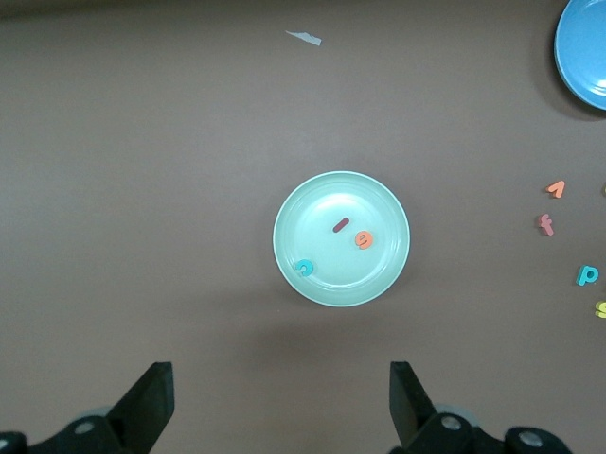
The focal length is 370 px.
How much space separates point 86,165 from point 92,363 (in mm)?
307

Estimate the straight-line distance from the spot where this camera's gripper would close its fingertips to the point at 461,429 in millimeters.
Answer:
84

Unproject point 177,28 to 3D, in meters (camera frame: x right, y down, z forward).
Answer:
(-0.190, -0.299, 0.538)

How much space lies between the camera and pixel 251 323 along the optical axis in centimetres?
56.3

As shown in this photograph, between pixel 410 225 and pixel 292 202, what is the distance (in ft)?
0.598

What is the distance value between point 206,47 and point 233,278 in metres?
0.346

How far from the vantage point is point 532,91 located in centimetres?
54.3

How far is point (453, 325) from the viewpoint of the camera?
0.563 metres

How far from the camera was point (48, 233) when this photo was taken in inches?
21.86

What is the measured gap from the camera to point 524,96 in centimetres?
54.4

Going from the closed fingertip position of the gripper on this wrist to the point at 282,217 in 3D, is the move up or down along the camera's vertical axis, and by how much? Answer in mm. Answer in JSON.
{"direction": "up", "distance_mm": 83}

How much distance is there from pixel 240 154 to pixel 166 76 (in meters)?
0.160

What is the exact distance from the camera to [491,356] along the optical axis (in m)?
0.566

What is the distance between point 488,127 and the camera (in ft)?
1.792

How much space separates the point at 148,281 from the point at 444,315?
458mm

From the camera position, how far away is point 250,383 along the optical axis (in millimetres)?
569

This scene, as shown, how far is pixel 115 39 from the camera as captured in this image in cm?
53.8

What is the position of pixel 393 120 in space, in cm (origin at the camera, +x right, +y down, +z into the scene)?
(13.0, -16.5, 54.6)

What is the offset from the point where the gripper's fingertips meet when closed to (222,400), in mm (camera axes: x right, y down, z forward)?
(-121, 203, 406)

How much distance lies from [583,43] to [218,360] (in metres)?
0.723

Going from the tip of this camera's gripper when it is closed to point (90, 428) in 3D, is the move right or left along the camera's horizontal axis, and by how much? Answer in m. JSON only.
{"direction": "left", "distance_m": 0.051}

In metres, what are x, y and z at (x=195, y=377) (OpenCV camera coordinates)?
(-0.172, 0.229, 0.568)
